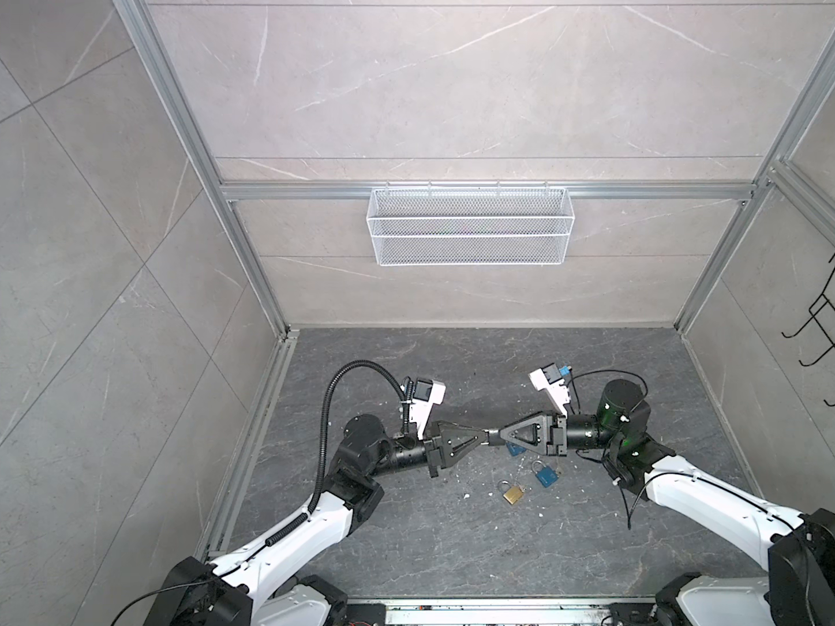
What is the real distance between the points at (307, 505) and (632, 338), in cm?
98.9
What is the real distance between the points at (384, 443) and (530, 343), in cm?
68.3
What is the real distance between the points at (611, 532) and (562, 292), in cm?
62.8
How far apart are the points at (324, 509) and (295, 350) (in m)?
0.720
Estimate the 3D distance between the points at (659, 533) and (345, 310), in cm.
97.7
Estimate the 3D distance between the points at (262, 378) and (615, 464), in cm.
97.5
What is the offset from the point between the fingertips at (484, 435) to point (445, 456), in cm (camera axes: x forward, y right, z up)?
-2.9, -6.4, -2.8
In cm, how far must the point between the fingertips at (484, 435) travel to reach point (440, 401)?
10.1
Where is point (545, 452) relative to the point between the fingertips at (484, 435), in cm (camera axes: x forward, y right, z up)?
-3.3, 9.5, -2.2
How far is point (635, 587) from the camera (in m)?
0.798
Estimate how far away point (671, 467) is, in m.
0.591
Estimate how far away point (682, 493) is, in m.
0.554
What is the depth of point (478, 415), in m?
1.047
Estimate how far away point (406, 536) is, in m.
0.855
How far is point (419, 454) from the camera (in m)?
0.653
